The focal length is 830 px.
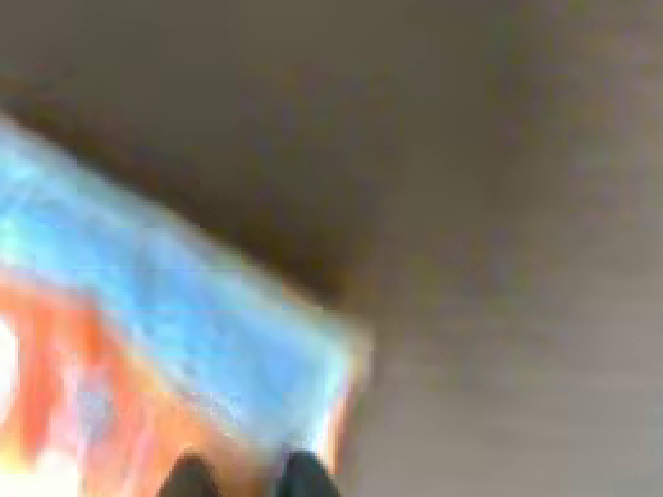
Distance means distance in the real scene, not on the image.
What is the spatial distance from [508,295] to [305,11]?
0.141 ft

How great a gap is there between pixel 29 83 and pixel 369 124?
0.056 meters

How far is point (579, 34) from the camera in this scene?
0.301ft

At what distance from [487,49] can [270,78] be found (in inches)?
1.11

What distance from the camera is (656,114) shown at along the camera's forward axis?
92 mm

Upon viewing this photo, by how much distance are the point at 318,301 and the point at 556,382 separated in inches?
1.26

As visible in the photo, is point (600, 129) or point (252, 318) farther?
point (252, 318)

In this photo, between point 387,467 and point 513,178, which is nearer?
point 513,178

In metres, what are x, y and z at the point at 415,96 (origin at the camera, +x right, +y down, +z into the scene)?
(0.010, -0.018, 0.101)

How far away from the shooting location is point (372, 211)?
0.109 metres

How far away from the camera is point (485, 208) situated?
0.103 metres

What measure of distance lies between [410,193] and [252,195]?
0.075ft

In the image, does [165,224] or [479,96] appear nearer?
[479,96]

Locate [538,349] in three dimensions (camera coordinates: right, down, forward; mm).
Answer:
(25, 12, 106)

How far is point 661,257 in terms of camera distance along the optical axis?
0.097 meters

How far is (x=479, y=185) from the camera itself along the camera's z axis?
0.102m

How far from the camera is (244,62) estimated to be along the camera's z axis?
108 millimetres

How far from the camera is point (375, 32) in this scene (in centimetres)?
10.0

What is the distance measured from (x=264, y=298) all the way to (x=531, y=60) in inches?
1.87

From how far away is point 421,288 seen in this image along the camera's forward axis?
109 mm

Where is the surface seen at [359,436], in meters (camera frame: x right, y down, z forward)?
(0.004, 0.027, 0.121)
